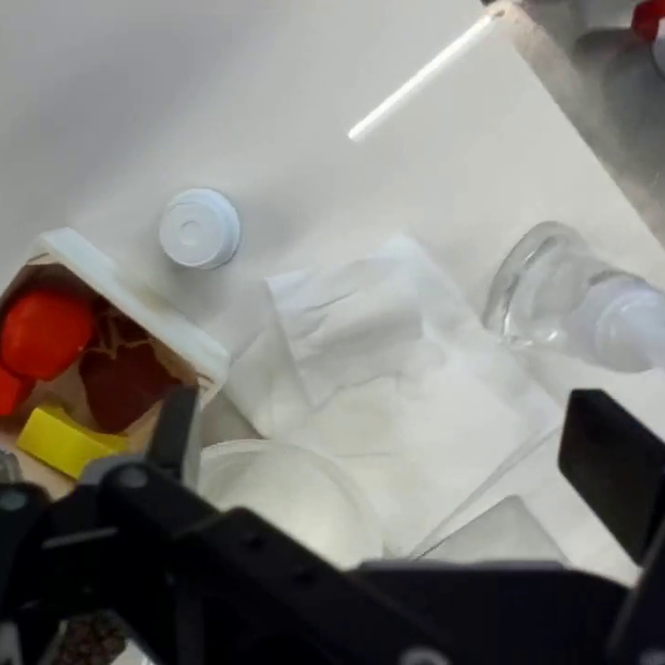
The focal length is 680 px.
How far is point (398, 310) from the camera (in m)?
0.39
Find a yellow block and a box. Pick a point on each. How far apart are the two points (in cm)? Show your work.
Yellow block: at (55, 440), depth: about 42.9 cm
Box: at (191, 344), depth: about 40.0 cm
Gap across the image: about 10.7 cm
Depth gap = 42.9 - 40.0 = 2.9 cm
Distance = sqrt(gap across the image^2 + depth gap^2) = sqrt(10.7^2 + 2.9^2) = 11.1 cm
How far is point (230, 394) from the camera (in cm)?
43.9
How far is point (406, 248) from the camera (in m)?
0.42
